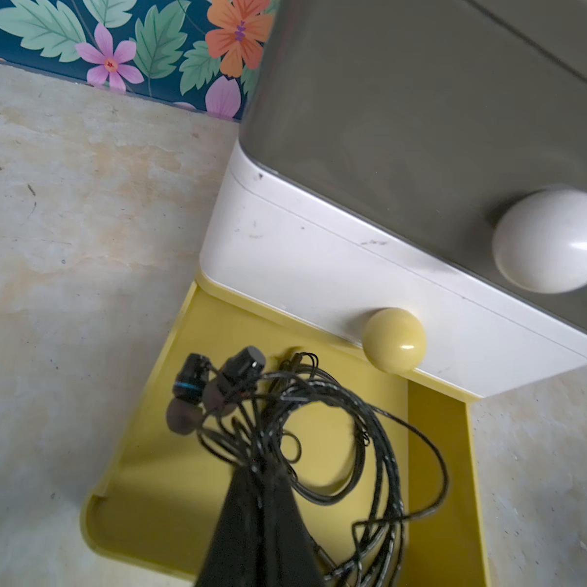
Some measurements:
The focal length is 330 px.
the yellow knob at (392,337) width (real) ... 2.7 cm
depth at the yellow knob at (392,337) ... 14.6 cm
